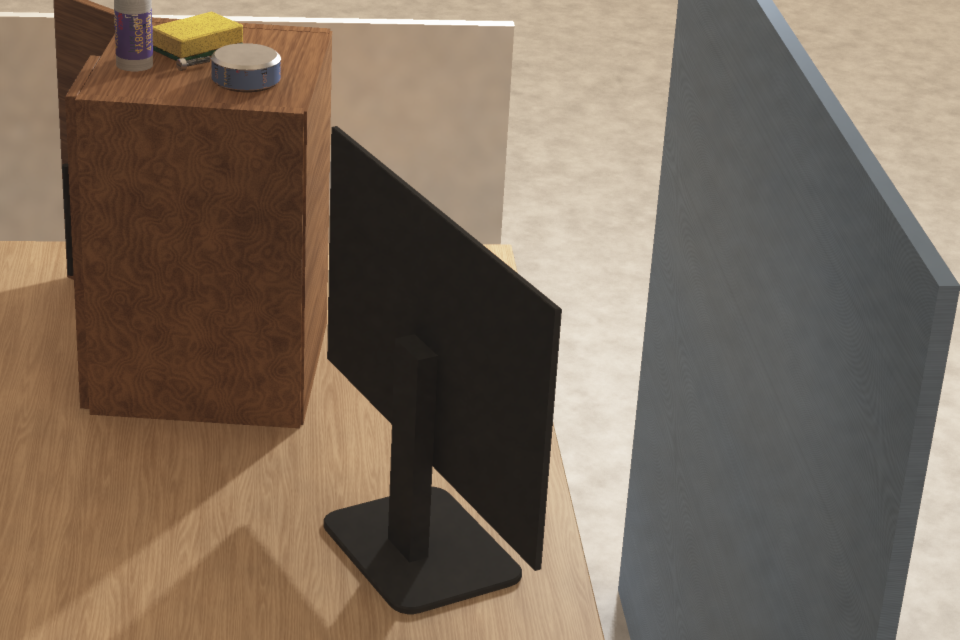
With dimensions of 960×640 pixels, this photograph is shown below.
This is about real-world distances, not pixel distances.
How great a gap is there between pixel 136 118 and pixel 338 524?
1.789ft

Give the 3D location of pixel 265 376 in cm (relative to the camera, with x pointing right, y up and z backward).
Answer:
(-27.5, -7.3, -257.8)

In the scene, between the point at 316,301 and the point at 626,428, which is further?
the point at 626,428

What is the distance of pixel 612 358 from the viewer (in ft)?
13.819

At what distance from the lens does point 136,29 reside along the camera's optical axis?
8.126 feet

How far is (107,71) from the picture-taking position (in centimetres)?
249.7

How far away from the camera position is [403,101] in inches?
127.16

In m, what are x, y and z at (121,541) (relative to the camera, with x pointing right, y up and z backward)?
(-0.422, -0.261, -2.366)

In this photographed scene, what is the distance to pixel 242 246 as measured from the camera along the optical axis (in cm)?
249.3

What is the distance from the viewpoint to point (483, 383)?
84.46 inches

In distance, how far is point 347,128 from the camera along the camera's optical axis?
324.3cm

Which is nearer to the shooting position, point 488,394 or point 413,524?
point 488,394

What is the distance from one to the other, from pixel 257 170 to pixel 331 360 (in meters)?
0.253

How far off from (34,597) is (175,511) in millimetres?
229

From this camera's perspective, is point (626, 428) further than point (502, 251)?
Yes

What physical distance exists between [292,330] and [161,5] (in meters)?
3.655

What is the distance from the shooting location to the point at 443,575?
7.617ft
